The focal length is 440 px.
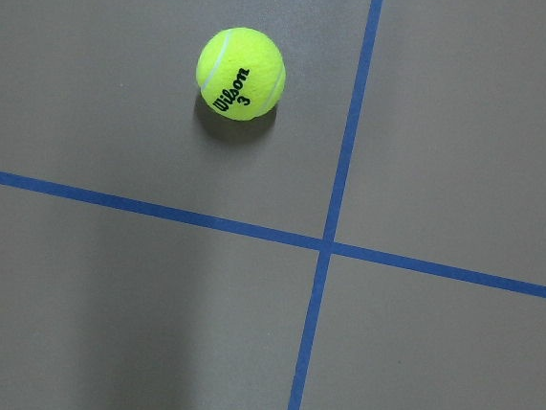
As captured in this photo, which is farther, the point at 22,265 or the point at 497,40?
the point at 497,40

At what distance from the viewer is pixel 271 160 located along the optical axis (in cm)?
37.6

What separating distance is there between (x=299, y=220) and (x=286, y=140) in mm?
69

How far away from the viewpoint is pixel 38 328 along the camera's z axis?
35.6 centimetres

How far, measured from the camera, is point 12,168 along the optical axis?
0.360m

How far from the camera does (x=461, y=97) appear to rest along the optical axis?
391 mm

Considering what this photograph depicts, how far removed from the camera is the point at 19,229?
0.359 metres

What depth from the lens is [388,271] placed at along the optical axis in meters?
0.379

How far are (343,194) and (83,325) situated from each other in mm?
240

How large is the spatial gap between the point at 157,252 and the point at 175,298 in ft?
0.134

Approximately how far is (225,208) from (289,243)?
0.202 feet

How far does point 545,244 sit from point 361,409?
0.709 ft

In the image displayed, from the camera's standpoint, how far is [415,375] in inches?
14.81

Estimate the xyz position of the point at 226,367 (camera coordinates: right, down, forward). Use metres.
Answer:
(-0.039, 0.134, 0.366)

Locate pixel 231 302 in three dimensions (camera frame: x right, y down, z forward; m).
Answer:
(-0.034, 0.081, 0.368)

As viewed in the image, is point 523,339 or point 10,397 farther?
point 523,339

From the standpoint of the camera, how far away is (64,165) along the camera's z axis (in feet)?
1.193

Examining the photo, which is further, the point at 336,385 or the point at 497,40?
the point at 497,40

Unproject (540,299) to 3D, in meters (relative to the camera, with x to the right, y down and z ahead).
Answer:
(0.235, 0.083, 0.388)

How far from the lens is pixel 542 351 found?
386 mm

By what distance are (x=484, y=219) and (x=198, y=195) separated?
9.79 inches
